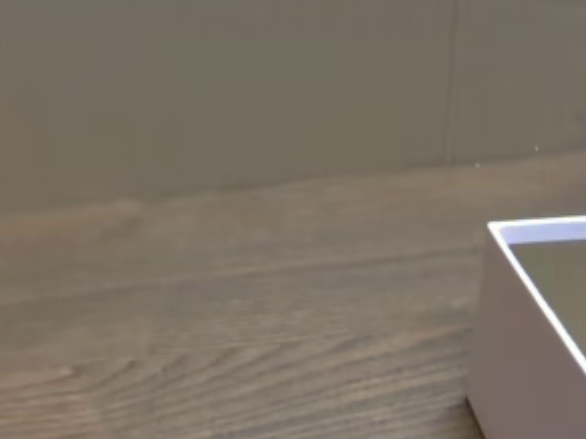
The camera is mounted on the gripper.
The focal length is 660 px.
<question>depth of point (476, 397)
Roughly is fine.</question>
<answer>333 millimeters</answer>
<question>Camera-to-point (317, 141) range? Roughly is fine.</question>
<answer>612 millimeters</answer>
<question>depth from camera for point (347, 260)
Roughly is fine.</question>
<answer>486 millimeters</answer>
<question>Does point (107, 79) lie farther from the camera than point (502, 345)? Write 1 for yes and 0 for no.</question>
<answer>1</answer>
<question>distance from camera to point (337, 361)? Roughly is fine.</question>
<answer>382 millimeters</answer>
<question>Give me the depth of point (512, 228). Roughly is fine.</question>
<answer>304 millimeters</answer>
